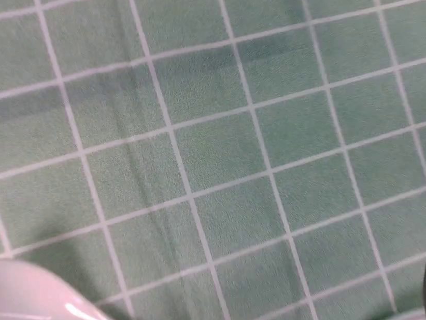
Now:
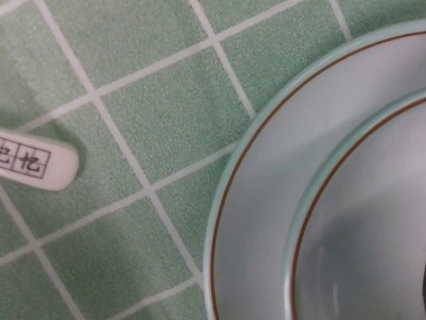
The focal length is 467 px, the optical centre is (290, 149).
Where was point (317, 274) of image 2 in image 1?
out of view
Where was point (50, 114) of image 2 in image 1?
out of view
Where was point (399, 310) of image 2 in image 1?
out of view
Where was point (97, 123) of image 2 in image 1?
out of view
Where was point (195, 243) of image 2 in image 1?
out of view
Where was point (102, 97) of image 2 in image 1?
out of view
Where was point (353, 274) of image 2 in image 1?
out of view
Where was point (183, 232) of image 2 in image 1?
out of view
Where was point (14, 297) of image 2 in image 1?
out of view
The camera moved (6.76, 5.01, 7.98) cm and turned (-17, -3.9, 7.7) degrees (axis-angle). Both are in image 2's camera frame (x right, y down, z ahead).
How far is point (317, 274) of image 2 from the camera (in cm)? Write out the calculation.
Match in image 1: out of view, so can't triangulate
Depth ≈ 17.0 cm
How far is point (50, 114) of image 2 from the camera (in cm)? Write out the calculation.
Match in image 1: out of view, so can't triangulate
Depth ≈ 16.1 cm
